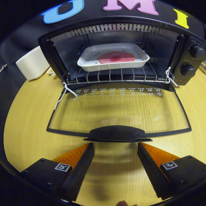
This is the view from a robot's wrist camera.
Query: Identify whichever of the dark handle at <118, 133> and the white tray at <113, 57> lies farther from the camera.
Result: the white tray
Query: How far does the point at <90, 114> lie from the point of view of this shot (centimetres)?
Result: ~20.1cm
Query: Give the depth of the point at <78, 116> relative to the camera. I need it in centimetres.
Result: ~20.3cm
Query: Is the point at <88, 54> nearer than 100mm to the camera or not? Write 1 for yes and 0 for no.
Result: 0
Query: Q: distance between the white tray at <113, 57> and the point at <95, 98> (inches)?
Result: ~4.6in
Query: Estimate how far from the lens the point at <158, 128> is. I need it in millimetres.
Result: ~159mm
